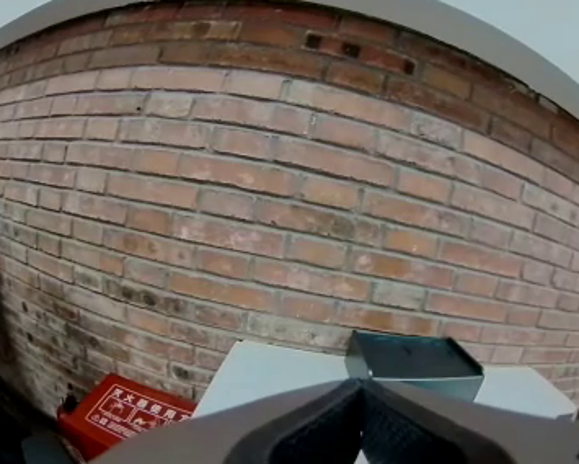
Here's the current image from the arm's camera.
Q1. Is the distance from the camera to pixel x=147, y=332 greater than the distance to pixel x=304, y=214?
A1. Yes.

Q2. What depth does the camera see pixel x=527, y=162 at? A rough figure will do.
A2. Around 384 mm.

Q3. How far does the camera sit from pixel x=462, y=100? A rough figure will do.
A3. Its depth is about 401 mm.

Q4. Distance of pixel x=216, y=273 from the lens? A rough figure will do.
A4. Roughly 514 mm.

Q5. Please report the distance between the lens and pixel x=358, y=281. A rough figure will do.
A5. Estimated at 471 mm.

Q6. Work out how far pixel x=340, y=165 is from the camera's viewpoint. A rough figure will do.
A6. Somewhere near 455 mm.

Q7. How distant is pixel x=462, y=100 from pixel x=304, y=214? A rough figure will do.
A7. Best guess: 410 mm.

